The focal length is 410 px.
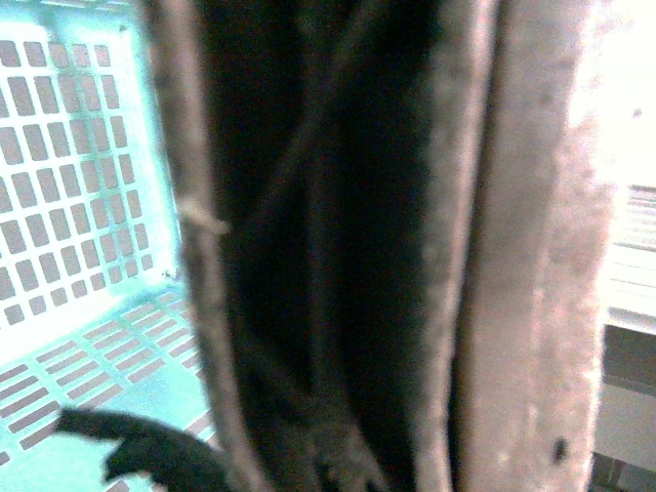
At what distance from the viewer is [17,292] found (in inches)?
10.44

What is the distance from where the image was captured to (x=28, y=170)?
251mm

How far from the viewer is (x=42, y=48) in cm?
24.0

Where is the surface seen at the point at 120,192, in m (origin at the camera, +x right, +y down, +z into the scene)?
(-0.153, -0.044, 0.301)

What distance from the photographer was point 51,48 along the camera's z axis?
0.798 ft

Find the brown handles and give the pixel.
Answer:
(513, 257)

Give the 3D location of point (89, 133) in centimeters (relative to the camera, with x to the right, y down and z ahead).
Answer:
(-16.0, -8.0, 27.4)

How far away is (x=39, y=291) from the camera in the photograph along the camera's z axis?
0.28m

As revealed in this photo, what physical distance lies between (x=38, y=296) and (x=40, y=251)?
0.03m

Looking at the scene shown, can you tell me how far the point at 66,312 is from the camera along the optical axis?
0.29 metres

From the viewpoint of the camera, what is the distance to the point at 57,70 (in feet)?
0.82

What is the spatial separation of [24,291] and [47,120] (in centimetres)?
11.2

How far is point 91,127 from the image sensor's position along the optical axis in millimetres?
273
